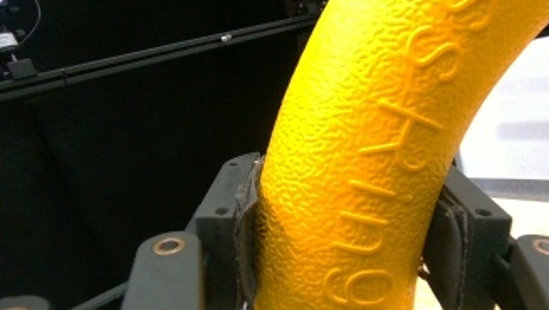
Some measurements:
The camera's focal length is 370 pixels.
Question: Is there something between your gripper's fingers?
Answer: Yes, there is.

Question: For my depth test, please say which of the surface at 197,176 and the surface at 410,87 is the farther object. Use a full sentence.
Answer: Of the surface at 197,176 and the surface at 410,87, the more distant from the viewpoint is the surface at 197,176.

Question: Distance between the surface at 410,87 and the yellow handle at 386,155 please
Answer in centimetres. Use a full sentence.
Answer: distance from the surface at 410,87 to the yellow handle at 386,155 is roughly 1.3 centimeters

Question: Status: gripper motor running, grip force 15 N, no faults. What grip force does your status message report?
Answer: The status message reports a grip force of 15 N.

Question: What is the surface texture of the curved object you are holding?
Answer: Bumpy, with raised lettering

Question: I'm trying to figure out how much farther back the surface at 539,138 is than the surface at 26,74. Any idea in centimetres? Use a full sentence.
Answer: In this image, the surface at 539,138 is behind the surface at 26,74 by roughly 66.4 centimeters.

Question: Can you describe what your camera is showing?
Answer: A curved yellow-orange object with a textured surface and raised letters is between dark gripper fingers, with a black backdrop behind it.

